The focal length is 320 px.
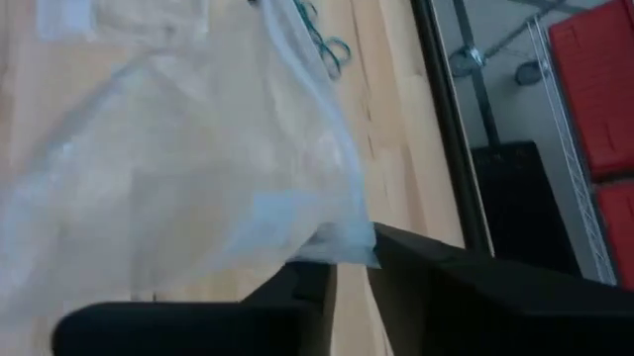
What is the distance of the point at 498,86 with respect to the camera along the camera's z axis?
1.547 metres

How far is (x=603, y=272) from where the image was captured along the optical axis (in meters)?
0.924

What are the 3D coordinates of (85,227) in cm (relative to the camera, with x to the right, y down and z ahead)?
(-19.9, 4.1, 27.1)

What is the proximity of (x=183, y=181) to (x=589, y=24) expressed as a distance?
52.45 inches

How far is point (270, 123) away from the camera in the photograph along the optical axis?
34.9 centimetres

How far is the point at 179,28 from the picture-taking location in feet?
1.128

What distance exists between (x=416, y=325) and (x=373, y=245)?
29 mm

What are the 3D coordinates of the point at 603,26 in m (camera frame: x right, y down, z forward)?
(0.893, -0.484, 1.001)

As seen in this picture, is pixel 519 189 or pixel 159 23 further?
pixel 519 189

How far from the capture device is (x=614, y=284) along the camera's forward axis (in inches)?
35.90

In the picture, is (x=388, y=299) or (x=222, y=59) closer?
(x=388, y=299)

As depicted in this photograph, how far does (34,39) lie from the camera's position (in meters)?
0.296

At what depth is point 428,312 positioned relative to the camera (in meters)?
0.061

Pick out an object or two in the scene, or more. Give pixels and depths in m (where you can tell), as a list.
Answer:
- bag (342, 242): 0.091 m
- film (179, 168)

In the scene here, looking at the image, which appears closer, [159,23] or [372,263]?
[372,263]

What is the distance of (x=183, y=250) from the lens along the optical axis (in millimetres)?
292

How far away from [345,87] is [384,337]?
0.934 feet

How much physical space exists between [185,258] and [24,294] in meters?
0.117
